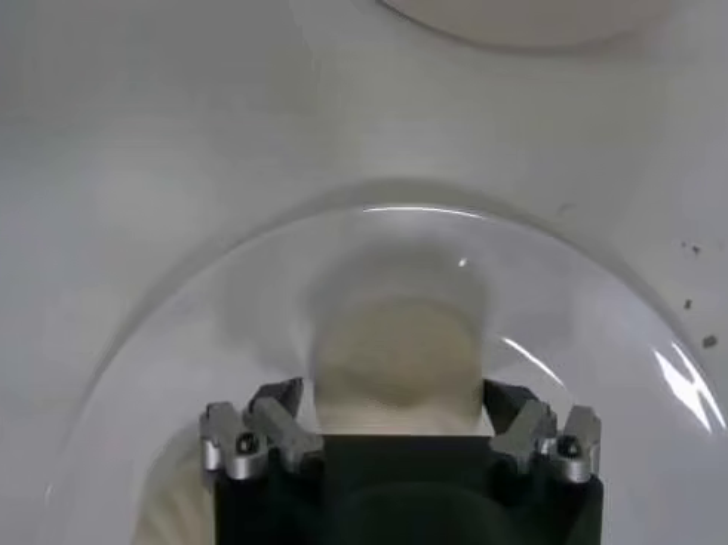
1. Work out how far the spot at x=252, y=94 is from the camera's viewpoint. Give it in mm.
272 millimetres
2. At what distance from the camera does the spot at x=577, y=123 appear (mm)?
275 millimetres
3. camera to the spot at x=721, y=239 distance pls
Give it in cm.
26.5 centimetres
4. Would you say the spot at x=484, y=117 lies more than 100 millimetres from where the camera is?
Yes
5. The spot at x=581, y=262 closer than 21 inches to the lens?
Yes
